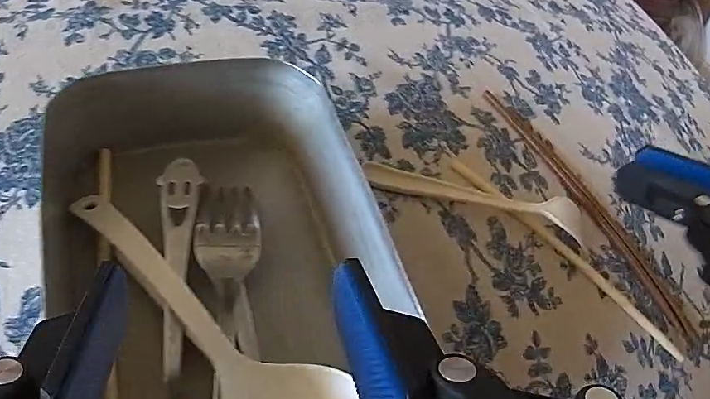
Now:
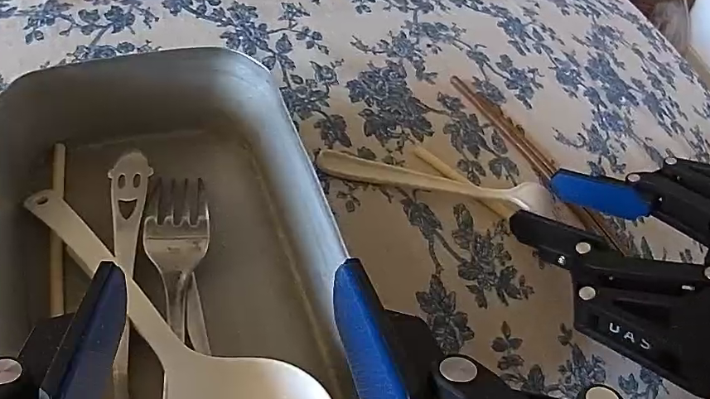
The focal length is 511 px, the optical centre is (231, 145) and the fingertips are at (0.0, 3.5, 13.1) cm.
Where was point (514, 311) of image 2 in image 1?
[544, 321]
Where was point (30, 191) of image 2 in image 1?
[76, 196]
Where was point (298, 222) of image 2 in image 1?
[346, 231]
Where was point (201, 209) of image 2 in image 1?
[250, 218]
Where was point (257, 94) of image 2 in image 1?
[305, 105]
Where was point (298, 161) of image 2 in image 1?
[349, 172]
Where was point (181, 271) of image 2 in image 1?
[231, 278]
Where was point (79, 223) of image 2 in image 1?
[131, 230]
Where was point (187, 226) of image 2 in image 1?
[238, 234]
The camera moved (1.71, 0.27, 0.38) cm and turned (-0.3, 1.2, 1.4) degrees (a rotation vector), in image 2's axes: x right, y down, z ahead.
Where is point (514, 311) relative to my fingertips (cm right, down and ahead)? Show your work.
In image 1: (544, 321)
Lens distortion: too large to triangulate
Depth ~ 20.7 cm
Right of the camera ~ 13.5 cm
Down from the camera ~ 7.9 cm
Offset = (right, down, depth) - fingertips = (13.5, 7.9, 20.7) - (0.0, 3.5, 13.1) = (13.5, 4.4, 7.6) cm
Between the fingers? no
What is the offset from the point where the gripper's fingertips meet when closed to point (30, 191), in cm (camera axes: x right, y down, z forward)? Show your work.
In image 1: (76, 196)
Lens distortion: too large to triangulate
Depth ~ 22.5 cm
Right of the camera ~ -9.4 cm
Down from the camera ~ 2.2 cm
Offset = (right, down, depth) - fingertips = (-9.4, 2.2, 22.5) - (0.0, 3.5, 13.1) = (-9.4, -1.3, 9.4) cm
Between the fingers? no
